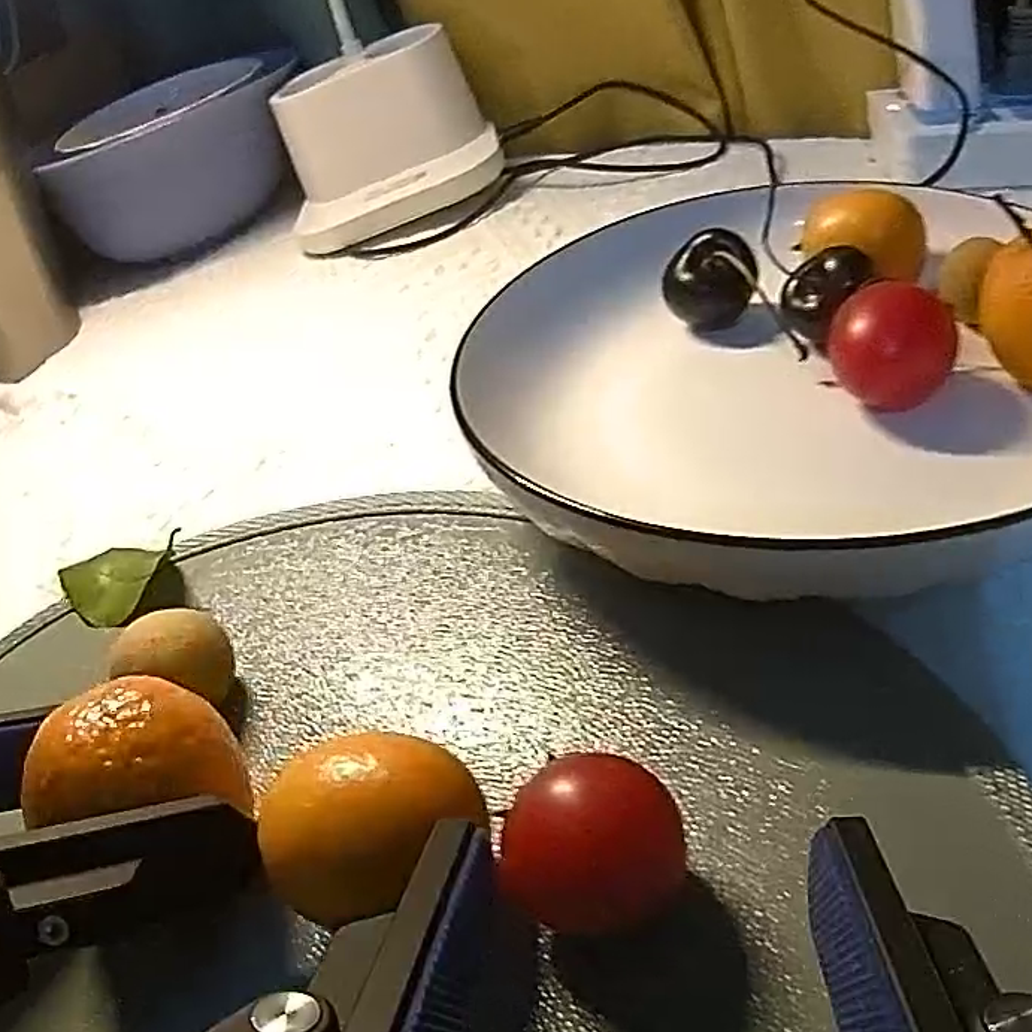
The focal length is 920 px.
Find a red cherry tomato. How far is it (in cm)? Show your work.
Position in the image: (590, 853)
Opposite edges: (592, 754), (592, 932)
Size in pixels = 932 - 754 = 178 px
True size ~ 2.5 cm
Depth = focal length * true size / size in pixels = 920 * 2.5 / 178 = 12.9 cm
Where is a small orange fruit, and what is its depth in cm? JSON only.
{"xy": [135, 740], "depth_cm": 13.2}
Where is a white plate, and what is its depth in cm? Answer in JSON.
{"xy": [681, 456], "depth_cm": 21.4}
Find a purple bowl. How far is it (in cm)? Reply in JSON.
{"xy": [176, 166], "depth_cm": 36.1}
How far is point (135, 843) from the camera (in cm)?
12.0
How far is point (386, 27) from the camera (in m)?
0.387
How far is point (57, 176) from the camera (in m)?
0.337
